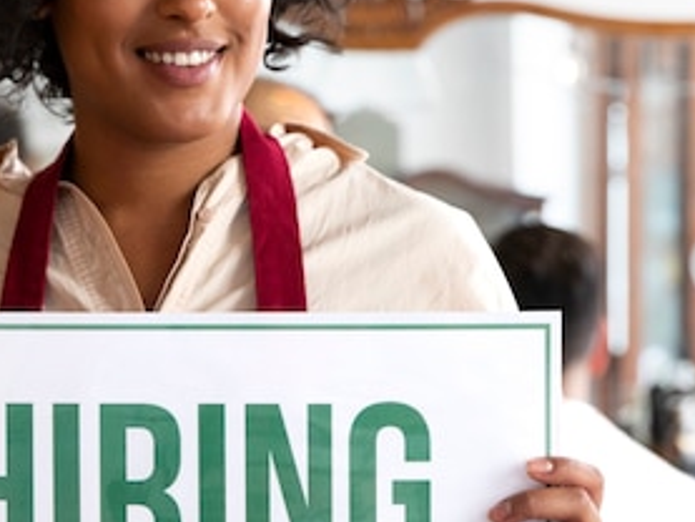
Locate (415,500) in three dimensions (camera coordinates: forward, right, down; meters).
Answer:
(1.22, 0.05, 0.17)

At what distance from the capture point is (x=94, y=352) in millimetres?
1202

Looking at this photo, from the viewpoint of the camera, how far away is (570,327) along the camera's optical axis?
2.49 metres

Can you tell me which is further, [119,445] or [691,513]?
[691,513]

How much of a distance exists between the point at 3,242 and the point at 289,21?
384 mm

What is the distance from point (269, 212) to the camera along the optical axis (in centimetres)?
130

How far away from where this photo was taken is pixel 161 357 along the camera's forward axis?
1.20m

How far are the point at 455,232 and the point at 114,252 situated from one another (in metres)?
0.27

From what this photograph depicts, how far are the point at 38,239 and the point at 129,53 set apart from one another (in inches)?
6.7

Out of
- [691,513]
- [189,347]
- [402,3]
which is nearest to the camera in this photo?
[189,347]

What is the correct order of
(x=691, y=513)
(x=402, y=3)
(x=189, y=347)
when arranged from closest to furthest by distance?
(x=189, y=347), (x=691, y=513), (x=402, y=3)

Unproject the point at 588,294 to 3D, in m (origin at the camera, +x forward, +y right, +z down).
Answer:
(2.54, 0.36, 0.05)

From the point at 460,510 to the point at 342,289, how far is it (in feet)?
0.65

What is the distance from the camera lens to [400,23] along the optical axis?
3913 mm

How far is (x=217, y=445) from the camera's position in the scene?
3.97ft

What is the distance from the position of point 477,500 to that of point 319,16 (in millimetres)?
542

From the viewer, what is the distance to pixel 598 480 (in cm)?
122

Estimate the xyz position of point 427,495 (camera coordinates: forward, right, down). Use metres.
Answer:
(1.22, 0.06, 0.17)

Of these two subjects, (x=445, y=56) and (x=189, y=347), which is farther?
(x=445, y=56)

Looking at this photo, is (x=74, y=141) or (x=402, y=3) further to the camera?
(x=402, y=3)

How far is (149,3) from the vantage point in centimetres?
125

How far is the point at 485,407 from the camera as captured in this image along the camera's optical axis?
122 cm

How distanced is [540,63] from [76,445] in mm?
2900
